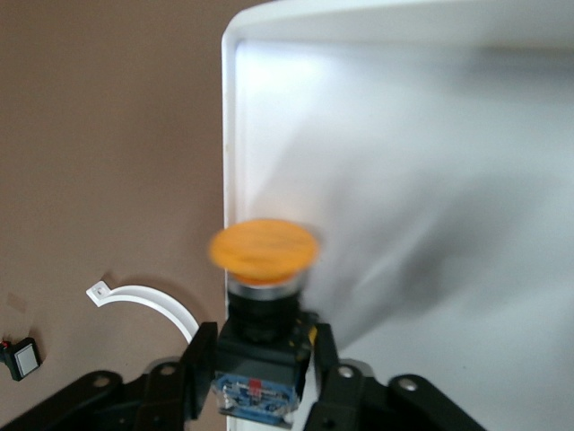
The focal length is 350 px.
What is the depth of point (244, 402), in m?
0.141
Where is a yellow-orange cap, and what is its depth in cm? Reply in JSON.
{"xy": [265, 250], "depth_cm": 13.0}
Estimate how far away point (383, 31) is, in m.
0.143
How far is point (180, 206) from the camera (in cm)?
38.8
